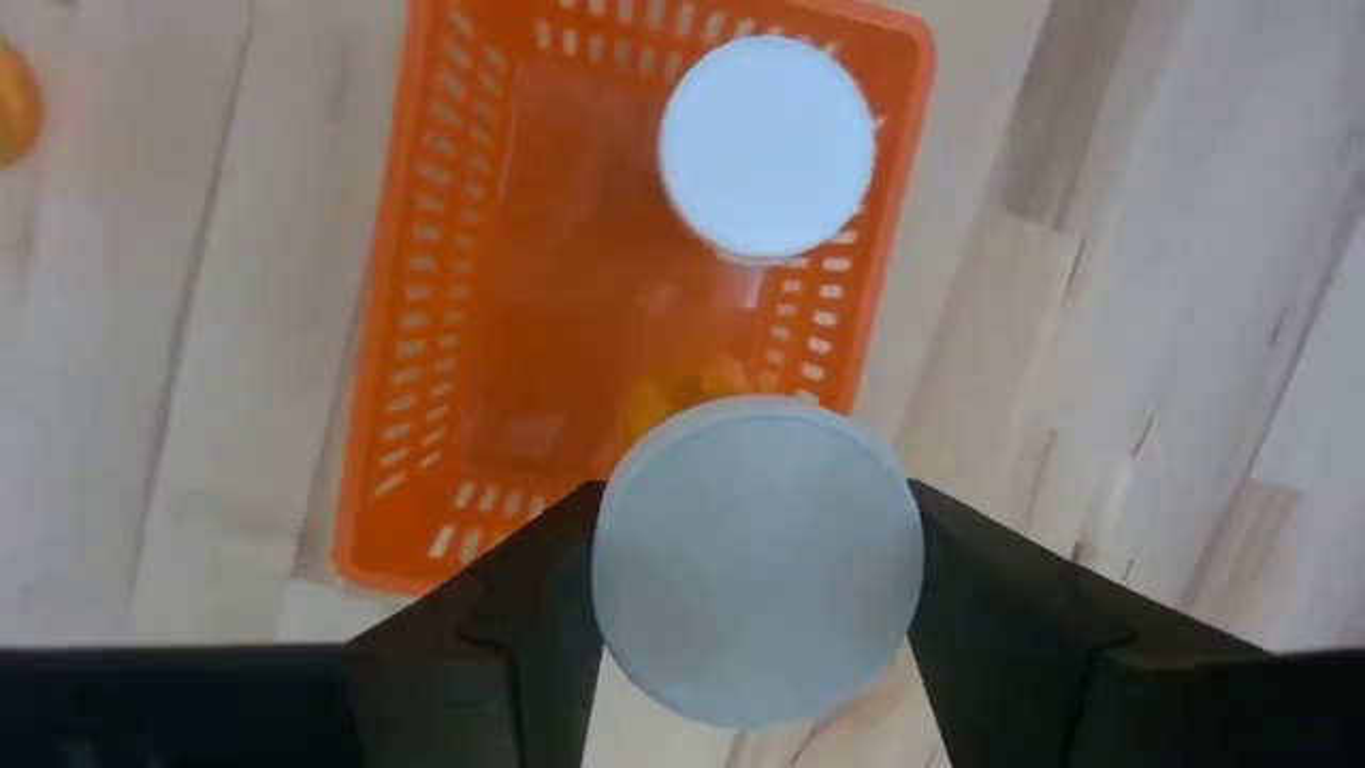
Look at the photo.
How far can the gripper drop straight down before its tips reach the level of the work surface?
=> 112 mm.
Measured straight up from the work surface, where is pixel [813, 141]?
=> 69 mm.
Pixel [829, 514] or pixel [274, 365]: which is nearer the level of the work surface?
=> Pixel [274, 365].
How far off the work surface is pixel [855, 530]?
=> 133 mm.
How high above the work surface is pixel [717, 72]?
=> 68 mm.
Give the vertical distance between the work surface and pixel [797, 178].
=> 69 mm.
